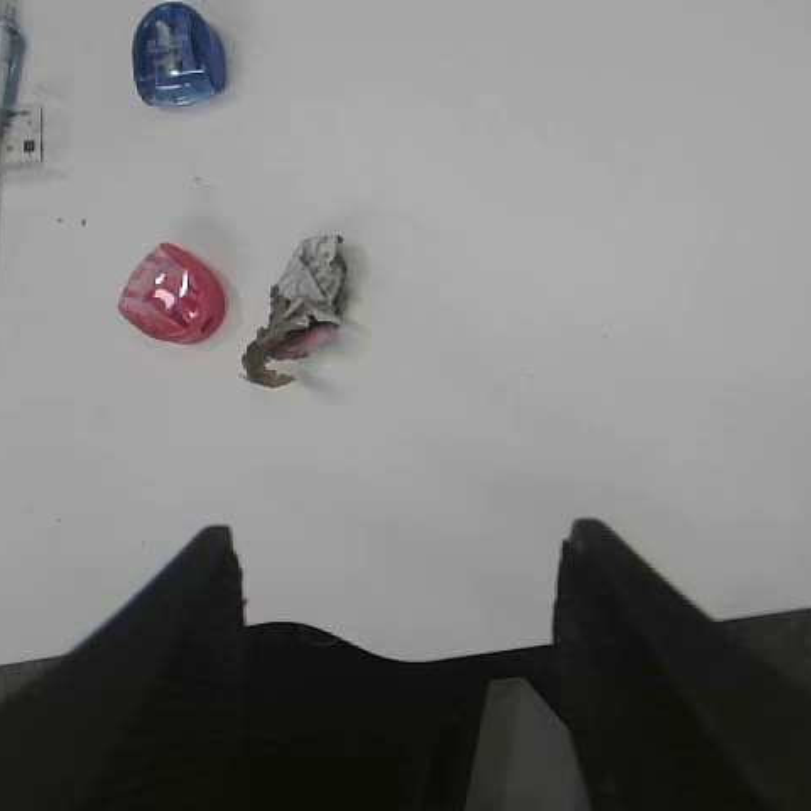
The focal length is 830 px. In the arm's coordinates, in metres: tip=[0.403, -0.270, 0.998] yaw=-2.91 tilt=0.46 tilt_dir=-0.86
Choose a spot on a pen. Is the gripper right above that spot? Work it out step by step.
Pen: at (2, 41)
Going straight down, the gripper lands at: (504, 424)
Gap right in the image ≈ -0.226 m
Gap up in the image ≈ 0.170 m
Image right, in the arm's axes = (cos(yaw), sin(yaw)) = (cos(-2.91), sin(-2.91)) = (-0.973, -0.230)
Image up, in the arm's axes = (-sin(yaw), cos(yaw)) = (0.230, -0.973)
Move = gap right × image right + gap up × image up = -0.226 × (-0.973, -0.230) + 0.170 × (0.230, -0.973) = (0.259, -0.113) m
Target = tip + move = (0.403, -0.270) + (0.259, -0.113) = (0.662, -0.383) m
Distance to move = √(0.259² + (-0.113)²) = 0.283 m
Lined up (within 0.02 m)? 0.283 ≥ 0.02, so no
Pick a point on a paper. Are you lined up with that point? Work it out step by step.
Paper: at (310, 291)
Going straight down, the gripper lands at: (504, 424)
Gap right in the image ≈ -0.080 m
Gap up in the image ≈ 0.055 m
Image right, in the arm's axes = (cos(yaw), sin(yaw)) = (cos(-2.91), sin(-2.91)) = (-0.973, -0.230)
Image up, in the arm's axes = (-sin(yaw), cos(yaw)) = (0.230, -0.973)
Move = gap right × image right + gap up × image up = -0.080 × (-0.973, -0.230) + 0.055 × (0.230, -0.973) = (0.090, -0.035) m
Target = tip + move = (0.403, -0.270) + (0.090, -0.035) = (0.493, -0.305) m
Distance to move = √(0.090² + (-0.035)²) = 0.097 m
Lined up (within 0.02 m)? 0.097 ≥ 0.02, so no
